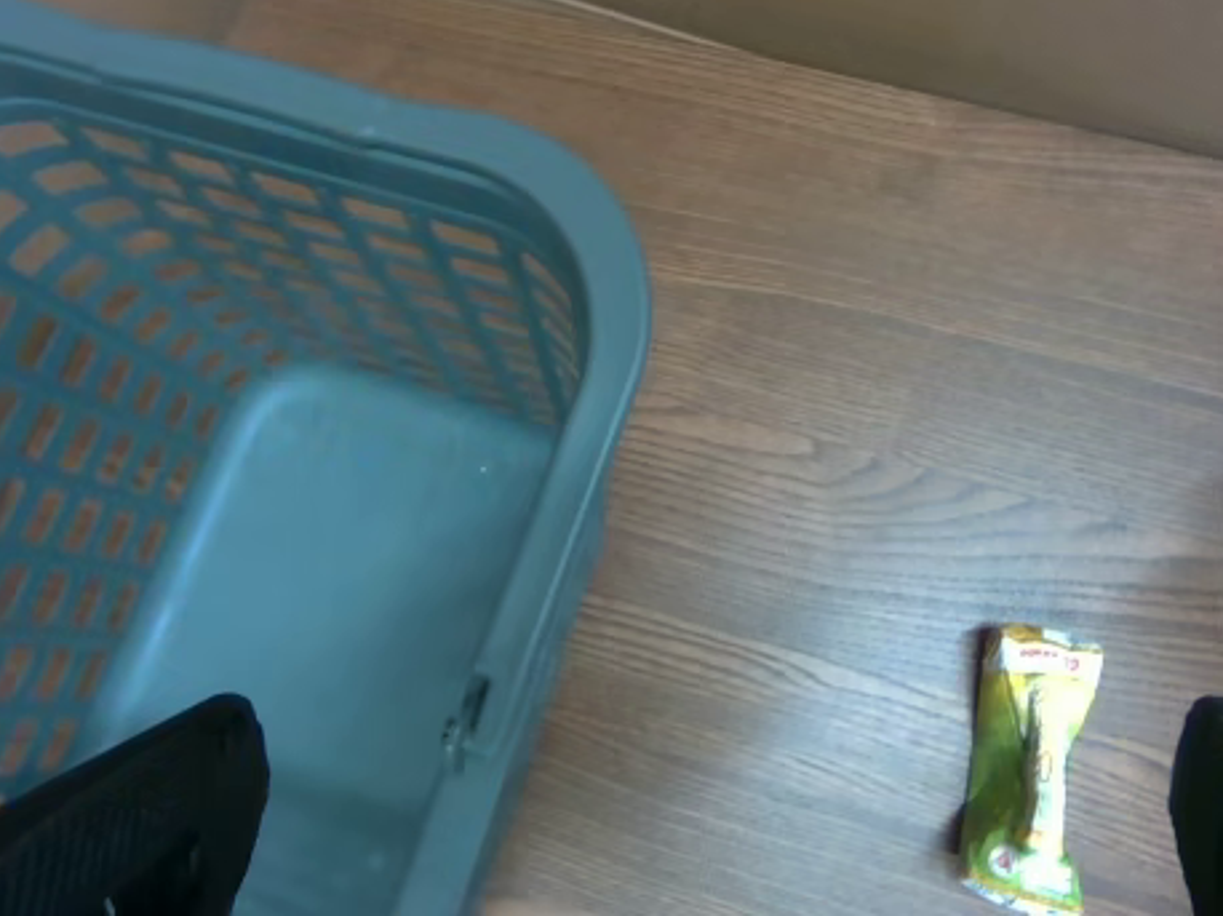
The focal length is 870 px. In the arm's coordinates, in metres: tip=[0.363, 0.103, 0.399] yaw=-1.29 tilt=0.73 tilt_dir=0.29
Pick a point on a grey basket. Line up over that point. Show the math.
Grey basket: pixel (247, 289)
Where the gripper would land: (702, 695)
Offset right in the picture ≈ -0.225 m
Offset up in the picture ≈ 0.189 m
Picture right, in the arm's axes = (cos(yaw), sin(yaw)) = (cos(-1.29), sin(-1.29)) = (0.277, -0.961)
Picture up, in the arm's axes = (-sin(yaw), cos(yaw)) = (0.961, 0.277)
Move = offset right × picture right + offset up × picture up = -0.225 × (0.277, -0.961) + 0.189 × (0.961, 0.277) = (0.119, 0.269) m
New position = tip + move = (0.363, 0.103) + (0.119, 0.269) = (0.482, 0.372) m
Length of the move = √(0.119² + 0.269²) = 0.294 m
Lined up before moving (within 0.02 m)? 0.294 ≥ 0.02, so no
